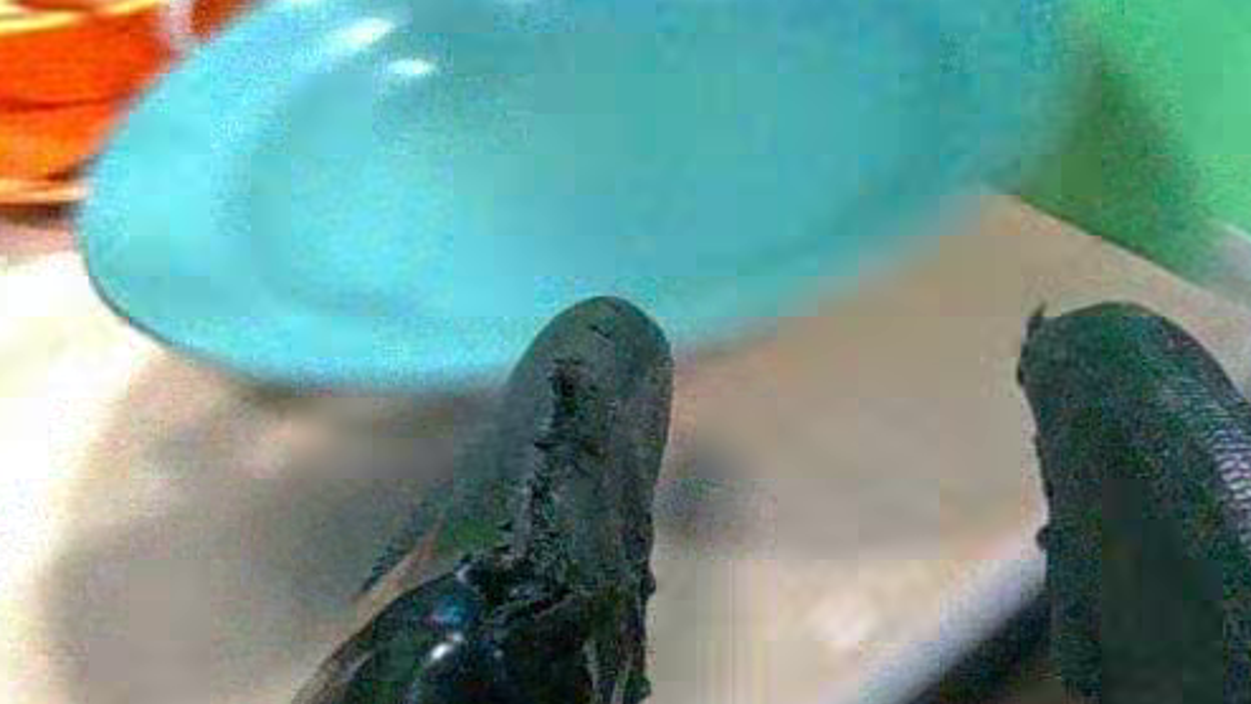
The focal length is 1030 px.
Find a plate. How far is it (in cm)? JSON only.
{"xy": [335, 176], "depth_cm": 25.5}
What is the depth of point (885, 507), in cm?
24.5
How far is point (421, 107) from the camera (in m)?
0.277
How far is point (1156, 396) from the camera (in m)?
0.074
